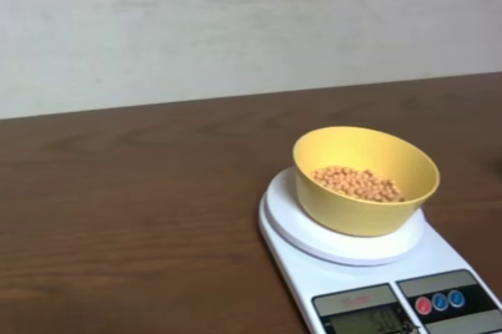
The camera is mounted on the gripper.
**Question:** Left or right: which direction should I push the scale at <369, 283> to close its gap with the photo's centre line?
1: right
2: left
**Answer:** 2

**Question:** After the wrist spins the camera 180 degrees about its viewing axis, where does the bowl at <361, 148> appear, left or right?
1: left
2: right
**Answer:** 1

